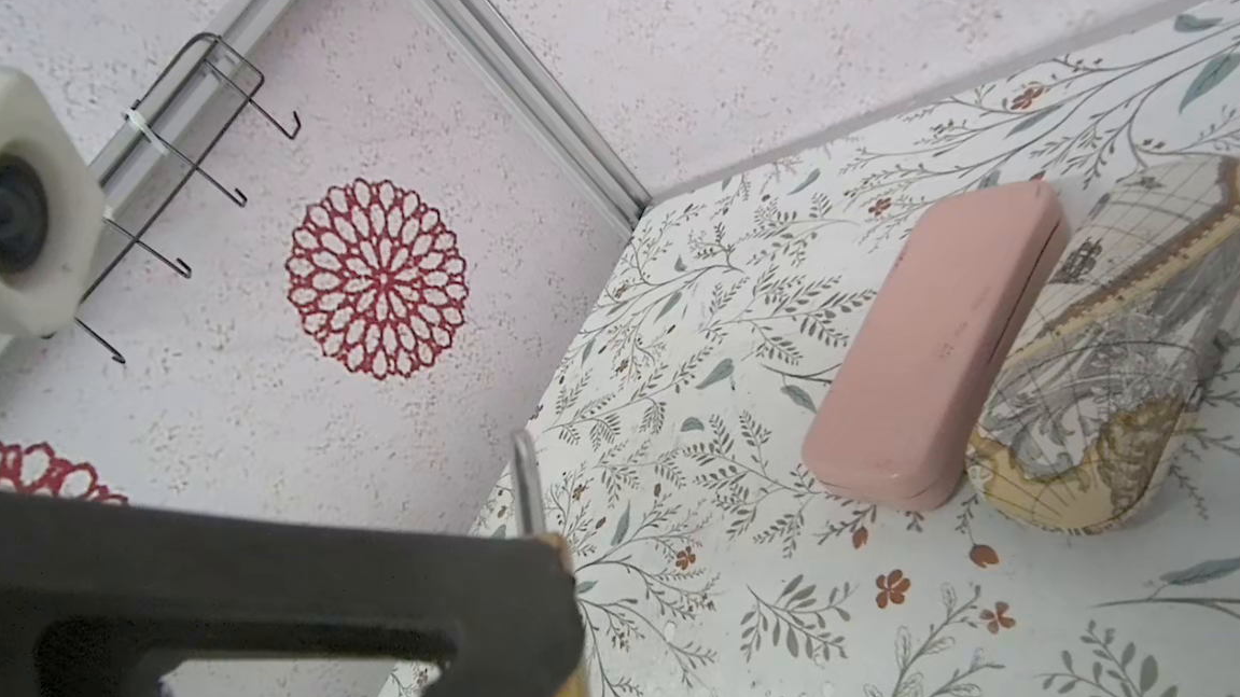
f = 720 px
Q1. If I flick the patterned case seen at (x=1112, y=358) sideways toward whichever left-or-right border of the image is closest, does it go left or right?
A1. Right

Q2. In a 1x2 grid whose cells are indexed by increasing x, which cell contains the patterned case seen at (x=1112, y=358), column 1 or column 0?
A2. Column 1

